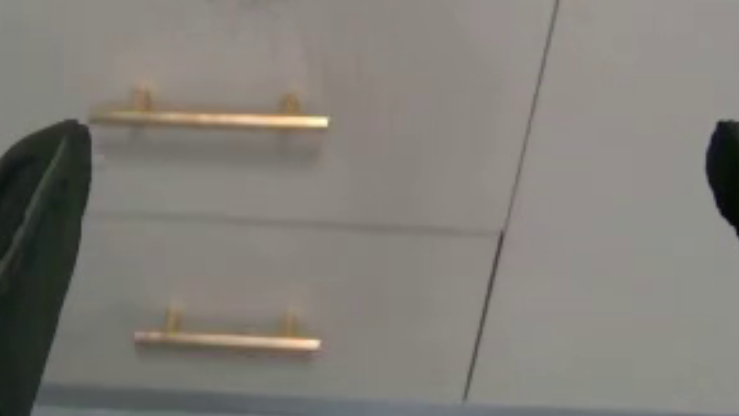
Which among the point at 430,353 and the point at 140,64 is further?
the point at 430,353

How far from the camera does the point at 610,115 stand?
532 mm

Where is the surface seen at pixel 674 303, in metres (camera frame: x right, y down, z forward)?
(0.240, 0.074, 0.670)

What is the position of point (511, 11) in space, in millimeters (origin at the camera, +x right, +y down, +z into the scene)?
(81, -114, 476)

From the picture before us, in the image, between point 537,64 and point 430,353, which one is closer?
point 537,64

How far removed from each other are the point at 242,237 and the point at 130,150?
0.353 feet

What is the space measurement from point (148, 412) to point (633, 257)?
0.44 meters

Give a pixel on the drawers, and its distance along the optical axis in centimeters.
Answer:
(224, 39), 48.9 centimeters

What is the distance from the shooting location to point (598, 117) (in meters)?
0.53

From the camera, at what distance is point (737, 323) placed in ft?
2.26

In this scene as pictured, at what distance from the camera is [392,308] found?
0.67 m

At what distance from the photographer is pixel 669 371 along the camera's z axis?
742 millimetres

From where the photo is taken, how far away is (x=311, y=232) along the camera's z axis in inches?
23.96

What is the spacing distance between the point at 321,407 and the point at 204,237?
0.774 ft

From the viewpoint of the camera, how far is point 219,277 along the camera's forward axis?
0.65 meters

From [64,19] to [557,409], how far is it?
0.55 m

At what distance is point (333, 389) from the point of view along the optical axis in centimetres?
76.6
